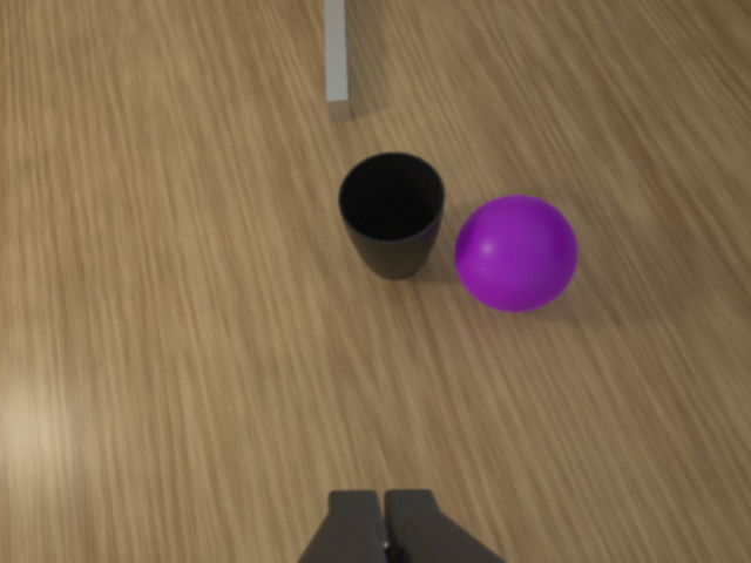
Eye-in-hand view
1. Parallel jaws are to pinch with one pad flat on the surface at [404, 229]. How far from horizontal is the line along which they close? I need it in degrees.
~90°
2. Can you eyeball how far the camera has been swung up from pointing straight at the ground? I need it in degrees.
~24°
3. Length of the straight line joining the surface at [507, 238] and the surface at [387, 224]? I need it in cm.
~9.6 cm
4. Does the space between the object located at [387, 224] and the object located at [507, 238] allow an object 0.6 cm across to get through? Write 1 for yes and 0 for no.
1
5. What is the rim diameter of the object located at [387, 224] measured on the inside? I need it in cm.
~5.6 cm
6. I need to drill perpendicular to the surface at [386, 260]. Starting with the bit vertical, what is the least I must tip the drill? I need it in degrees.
~84°
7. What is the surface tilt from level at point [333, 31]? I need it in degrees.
~0°
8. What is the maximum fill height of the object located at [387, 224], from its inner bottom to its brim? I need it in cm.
~6.2 cm
